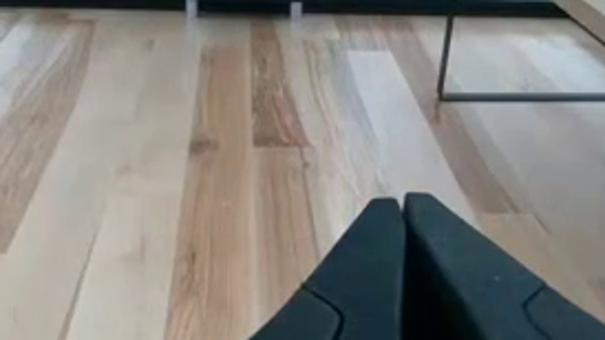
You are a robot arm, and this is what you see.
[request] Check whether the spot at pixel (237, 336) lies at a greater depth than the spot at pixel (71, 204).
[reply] nope
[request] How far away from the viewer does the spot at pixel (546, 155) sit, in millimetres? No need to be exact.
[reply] around 500 mm
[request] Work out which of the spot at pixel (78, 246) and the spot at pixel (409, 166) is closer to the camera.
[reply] the spot at pixel (78, 246)
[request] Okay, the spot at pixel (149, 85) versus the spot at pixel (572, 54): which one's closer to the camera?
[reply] the spot at pixel (149, 85)
